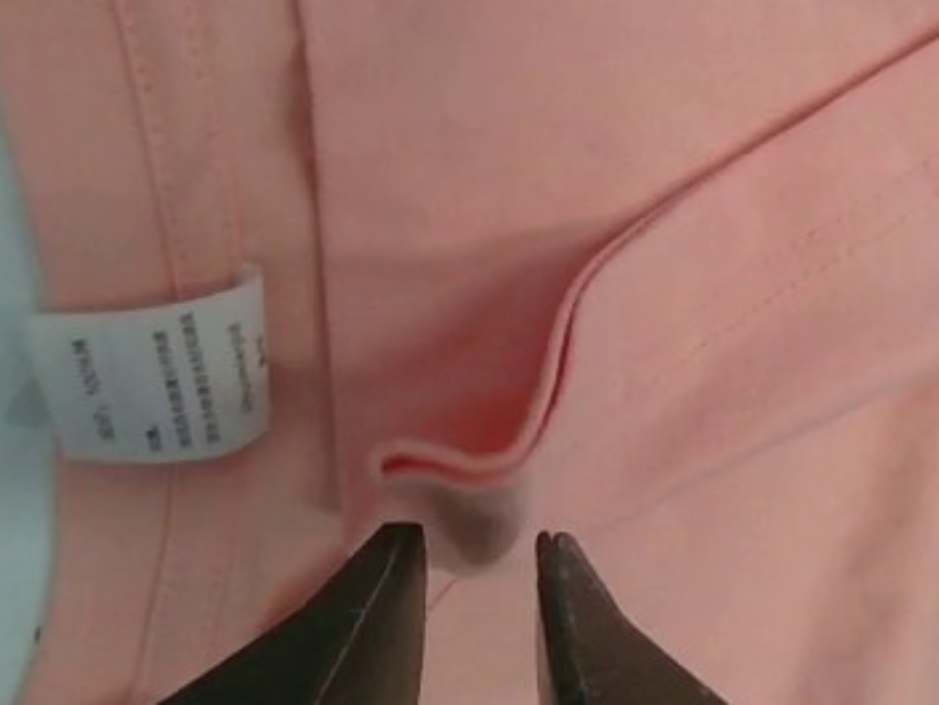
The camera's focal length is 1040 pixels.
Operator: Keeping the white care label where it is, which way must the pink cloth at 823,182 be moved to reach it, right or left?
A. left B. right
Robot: A
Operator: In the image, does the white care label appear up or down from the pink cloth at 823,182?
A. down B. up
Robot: A
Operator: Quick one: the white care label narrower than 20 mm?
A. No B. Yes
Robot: A
